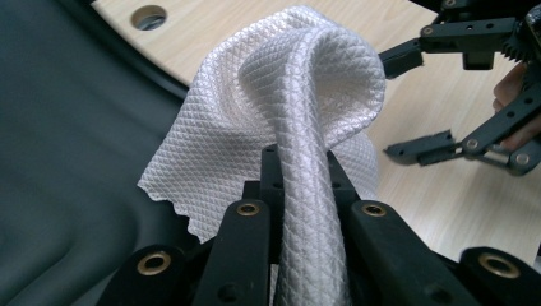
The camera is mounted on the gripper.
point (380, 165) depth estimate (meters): 0.293
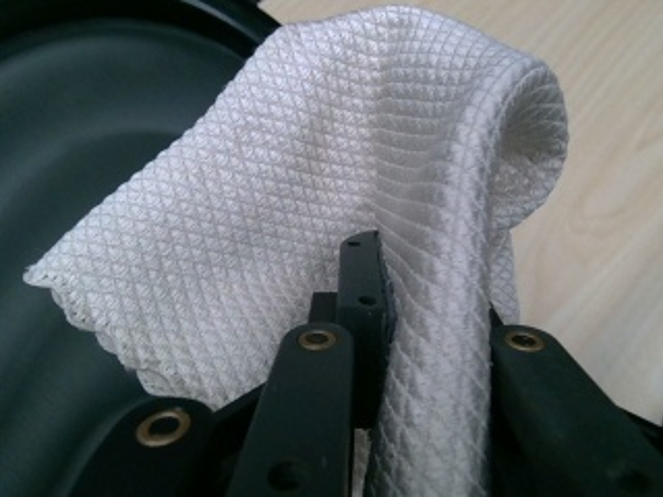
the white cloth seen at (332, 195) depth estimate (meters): 0.156
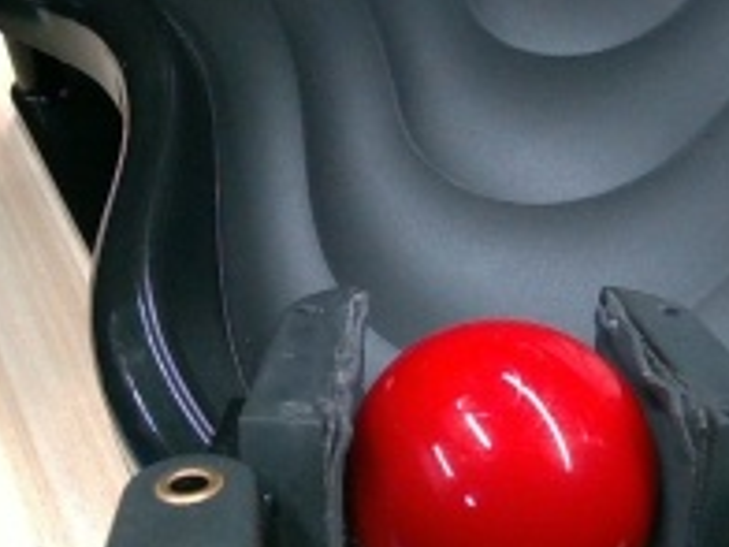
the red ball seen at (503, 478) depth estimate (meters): 0.075
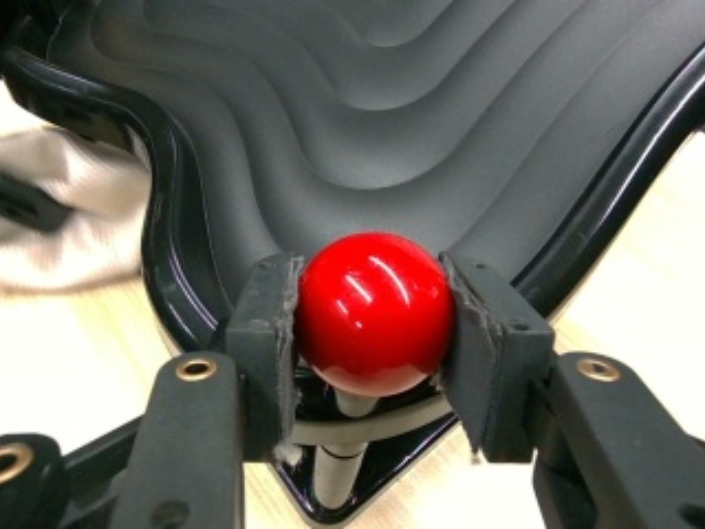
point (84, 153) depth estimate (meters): 0.229
